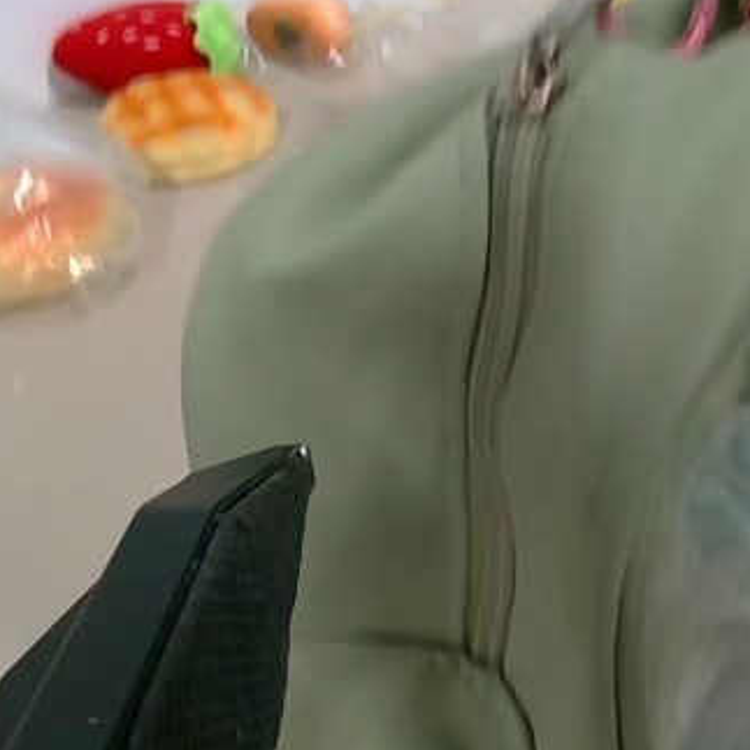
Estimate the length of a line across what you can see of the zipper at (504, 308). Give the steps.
Actual size ≈ 9.3 cm
Endpoints: (472, 659), (530, 41)
Size in the image = √((530 − 472)² + (659 − 41)²) = 621 px
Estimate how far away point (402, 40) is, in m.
0.459
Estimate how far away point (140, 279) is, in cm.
40.7
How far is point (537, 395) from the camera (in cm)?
12.2
